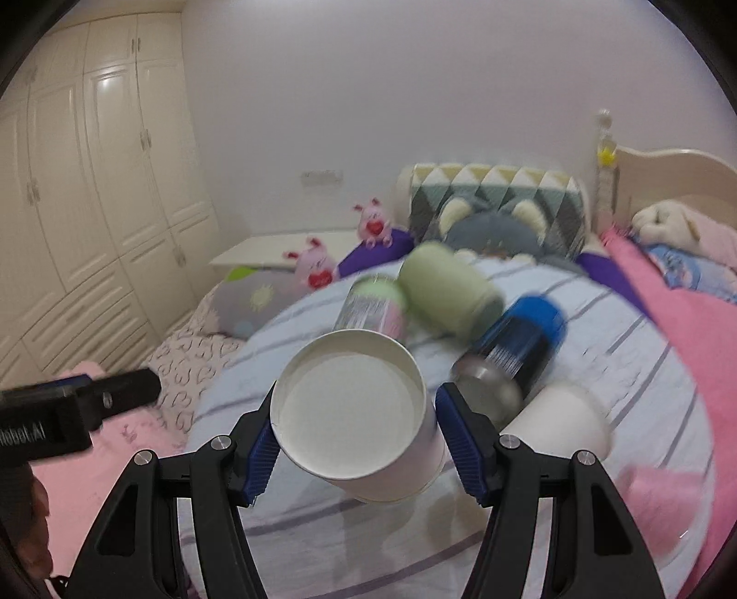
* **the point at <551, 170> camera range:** 0.802 metres
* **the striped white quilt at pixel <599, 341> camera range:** 0.225 metres
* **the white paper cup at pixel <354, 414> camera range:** 0.086 metres
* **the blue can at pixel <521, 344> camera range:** 0.176 metres
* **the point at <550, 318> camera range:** 0.194 metres
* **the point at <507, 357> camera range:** 0.169 metres
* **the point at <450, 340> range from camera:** 0.273 metres
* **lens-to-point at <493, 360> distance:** 0.169 metres
